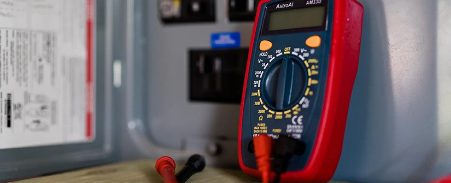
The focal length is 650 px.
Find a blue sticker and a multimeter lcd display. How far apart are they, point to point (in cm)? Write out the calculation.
Blue sticker: at (226, 40), depth ≈ 61.4 cm
Multimeter lcd display: at (296, 18), depth ≈ 51.4 cm
Gap in the image plane ≈ 5.7 cm
Depth gap = 61.4 - 51.4 = 10.0 cm
Straight-line distance = sqrt(gap in the image plane^2 + depth gap^2) = sqrt(5.7^2 + 10.0^2) = 11.5 cm
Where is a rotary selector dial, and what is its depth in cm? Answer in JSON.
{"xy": [284, 82], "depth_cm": 49.7}
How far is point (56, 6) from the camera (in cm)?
58.5
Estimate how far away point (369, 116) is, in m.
0.526
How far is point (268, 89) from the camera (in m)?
0.510
